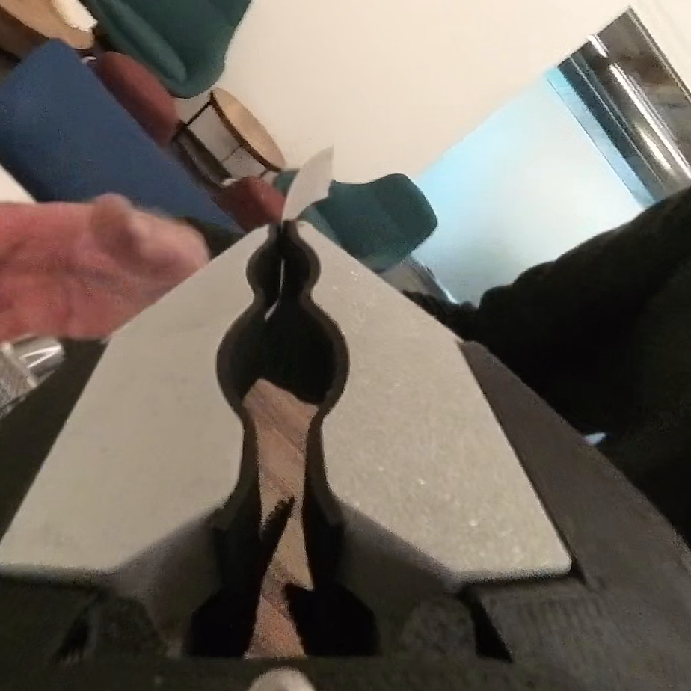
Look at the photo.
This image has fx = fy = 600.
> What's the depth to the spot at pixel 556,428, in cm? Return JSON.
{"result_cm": 8.5}
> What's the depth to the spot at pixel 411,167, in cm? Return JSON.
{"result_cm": 375.9}
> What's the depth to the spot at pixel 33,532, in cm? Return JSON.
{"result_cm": 6.6}
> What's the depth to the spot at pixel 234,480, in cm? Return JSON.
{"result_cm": 7.4}
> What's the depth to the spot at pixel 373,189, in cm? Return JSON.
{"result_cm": 375.5}
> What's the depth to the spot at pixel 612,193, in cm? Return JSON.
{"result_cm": 384.4}
